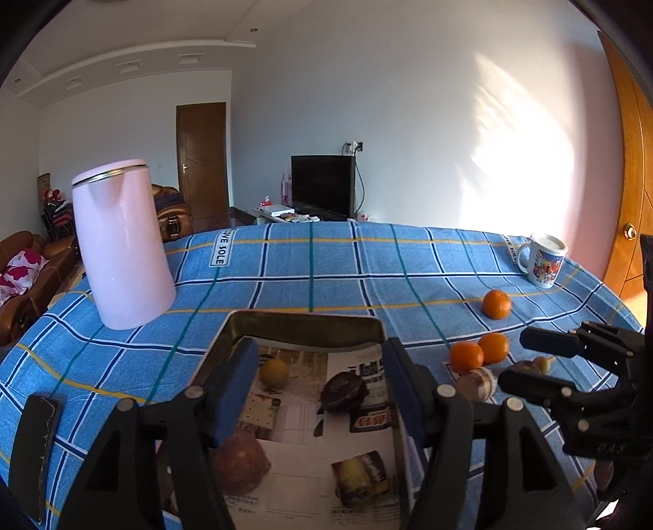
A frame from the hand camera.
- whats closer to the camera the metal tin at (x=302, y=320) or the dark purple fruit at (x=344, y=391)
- the dark purple fruit
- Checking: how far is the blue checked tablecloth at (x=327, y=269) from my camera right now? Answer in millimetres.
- about 400 mm
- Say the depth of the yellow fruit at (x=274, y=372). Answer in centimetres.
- about 20.2 cm
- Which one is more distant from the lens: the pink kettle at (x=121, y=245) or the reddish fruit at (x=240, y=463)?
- the pink kettle
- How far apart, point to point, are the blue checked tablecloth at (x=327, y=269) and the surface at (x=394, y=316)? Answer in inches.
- about 5.5 in
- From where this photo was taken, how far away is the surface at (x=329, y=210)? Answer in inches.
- about 71.5 in
